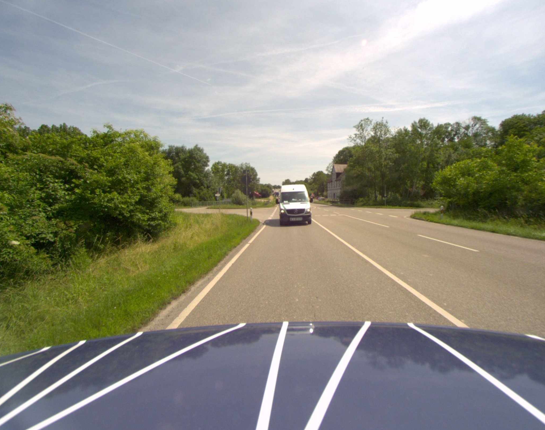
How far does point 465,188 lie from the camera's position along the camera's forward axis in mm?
15372

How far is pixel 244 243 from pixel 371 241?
15.9ft

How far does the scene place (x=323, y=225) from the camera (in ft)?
48.9

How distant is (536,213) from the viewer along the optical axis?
11513 mm

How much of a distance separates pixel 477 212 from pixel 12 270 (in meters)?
21.9

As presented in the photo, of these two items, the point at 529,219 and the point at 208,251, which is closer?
the point at 208,251

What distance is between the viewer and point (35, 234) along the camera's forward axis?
5806 millimetres

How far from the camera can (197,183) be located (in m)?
55.8

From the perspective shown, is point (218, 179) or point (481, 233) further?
point (218, 179)

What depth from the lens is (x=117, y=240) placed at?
9.09m

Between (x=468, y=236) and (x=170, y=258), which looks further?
(x=468, y=236)

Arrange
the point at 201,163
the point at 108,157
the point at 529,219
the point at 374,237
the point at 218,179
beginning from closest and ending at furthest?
1. the point at 108,157
2. the point at 374,237
3. the point at 529,219
4. the point at 201,163
5. the point at 218,179

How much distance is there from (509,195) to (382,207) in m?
21.7

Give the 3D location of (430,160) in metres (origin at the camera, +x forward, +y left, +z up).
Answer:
(39.09, -26.82, 9.18)

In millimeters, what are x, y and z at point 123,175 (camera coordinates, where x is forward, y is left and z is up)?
(7453, 4416, 1207)

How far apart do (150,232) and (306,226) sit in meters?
8.16

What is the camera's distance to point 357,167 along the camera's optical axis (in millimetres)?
51304

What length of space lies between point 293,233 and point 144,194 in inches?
258

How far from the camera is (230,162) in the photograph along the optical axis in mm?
71548

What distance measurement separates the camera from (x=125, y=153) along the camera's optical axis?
35.1 feet

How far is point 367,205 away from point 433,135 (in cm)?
1584

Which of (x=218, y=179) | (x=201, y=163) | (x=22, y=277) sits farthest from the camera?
(x=218, y=179)

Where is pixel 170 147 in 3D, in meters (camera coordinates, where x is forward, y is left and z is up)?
(57.80, 23.80, 16.07)
